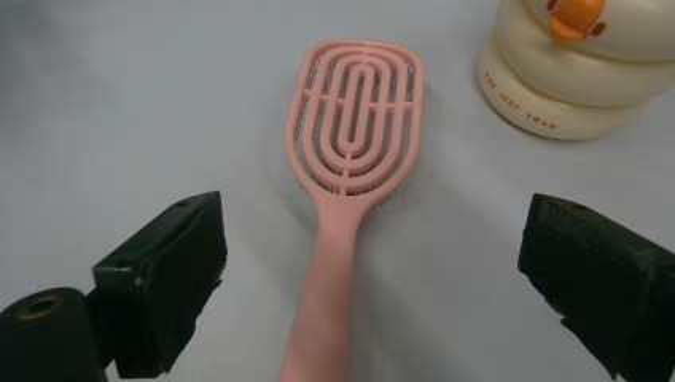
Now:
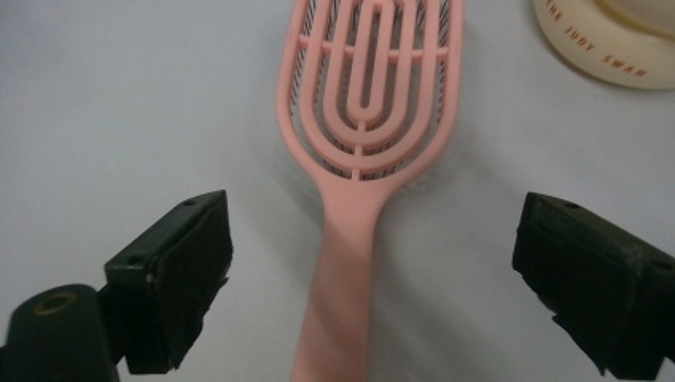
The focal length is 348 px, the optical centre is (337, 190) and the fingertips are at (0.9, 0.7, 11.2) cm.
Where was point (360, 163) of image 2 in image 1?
[347, 182]
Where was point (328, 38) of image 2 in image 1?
[325, 93]
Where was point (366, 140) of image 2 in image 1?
[352, 166]
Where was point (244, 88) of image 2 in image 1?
[256, 129]
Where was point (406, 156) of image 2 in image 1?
[382, 178]
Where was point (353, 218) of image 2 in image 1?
[339, 227]
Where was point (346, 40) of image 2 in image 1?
[338, 95]
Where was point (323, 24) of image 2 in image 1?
[322, 83]
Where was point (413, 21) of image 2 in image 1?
[388, 83]
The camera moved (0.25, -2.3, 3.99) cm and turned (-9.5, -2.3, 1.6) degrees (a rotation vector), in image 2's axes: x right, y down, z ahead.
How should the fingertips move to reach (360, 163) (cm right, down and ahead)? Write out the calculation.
Match in image 1: (347, 182)
Lens distortion: small
Corrected for the turn = (347, 182) rotated by (9.5, 2.3, -1.6) degrees = (360, 123)
Shift in y = 123 − 163 = -40 px
Pixels from centre = 123 − 190 = -67 px
Depth = (focal length × move down − pixels from centre × move ahead) / shift = (348 × (-2.3) − (-67) × 3.99) / (-40) = (-800.4 − (-267.33)) / (-40) = -533.07 / (-40) = 13.3 cm
Right of the camera = (x − centre x) × depth / focal length = (360 − 337) × 13.3 / 348 = 0.9 cm
Down from the camera = (y − centre y) × depth / focal length = (163 − 190) × 13.3 / 348 = -1.0 cm
Offset = (right, down, depth) − fingertips = (0.9, -1.0, 13.3) − (0.9, 0.7, 11.2) = (0.0, -1.7, 2.1) cm
Would the fingertips close on that exact spot? no
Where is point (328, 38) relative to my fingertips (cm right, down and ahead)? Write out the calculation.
Match in image 1: (325, 93)
Lens distortion: small, but the point shifts too little to triangulate reliably
Depth by eye ≈ 15.0 cm
Right of the camera = (x − centre x) × depth / focal length = (328 − 337) × 15.0 / 348 = -0.4 cm
Down from the camera = (y − centre y) × depth / focal length = (38 − 190) × 15.0 / 348 = -6.6 cm
Offset = (right, down, depth) − fingertips = (-0.4, -6.6, 15.0) − (0.9, 0.7, 11.2) = (-1.3, -7.3, 3.8) cm
Would the fingertips close on that exact spot? no
